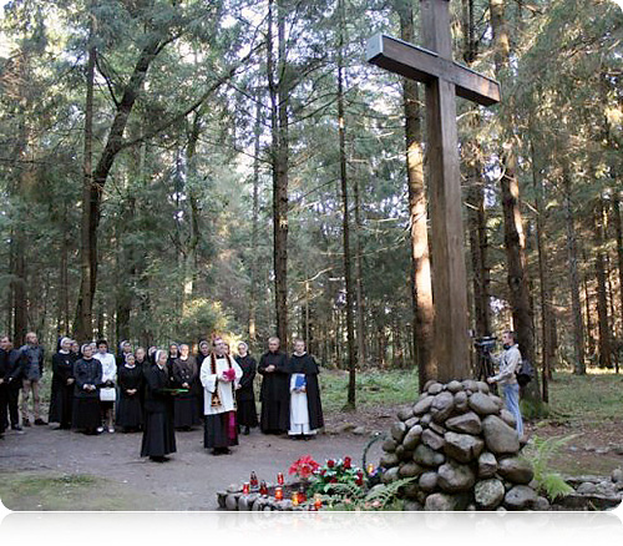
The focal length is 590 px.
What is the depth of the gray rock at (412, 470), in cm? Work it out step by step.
Opposite edges: (398, 472), (422, 468)
Physical span ≈ 21.5 cm
Span in the image = √((422 − 398)² + (472 − 468)²) = 24 px
Depth = focal length × physical span ÷ span in the image = 590 × 21.5 ÷ 24 = 528.5 cm
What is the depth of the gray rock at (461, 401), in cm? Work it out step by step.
Opposite edges: (461, 390), (461, 412)
Physical span ≈ 18.9 cm
Span in the image = 412 − 390 = 22 px
Depth = focal length × physical span ÷ span in the image = 590 × 18.9 ÷ 22 = 506.9 cm
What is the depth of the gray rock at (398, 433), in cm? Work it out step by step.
Opposite edges: (398, 422), (398, 442)
Physical span ≈ 19.4 cm
Span in the image = 442 − 422 = 20 px
Depth = focal length × physical span ÷ span in the image = 590 × 19.4 ÷ 20 = 572.3 cm
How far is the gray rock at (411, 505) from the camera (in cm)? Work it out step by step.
Opposite edges: (402, 506), (422, 507)
Physical span ≈ 17.1 cm
Span in the image = √((422 − 402)² + (507 − 506)²) = 20 px
Depth = focal length × physical span ÷ span in the image = 590 × 17.1 ÷ 20 = 504.4 cm
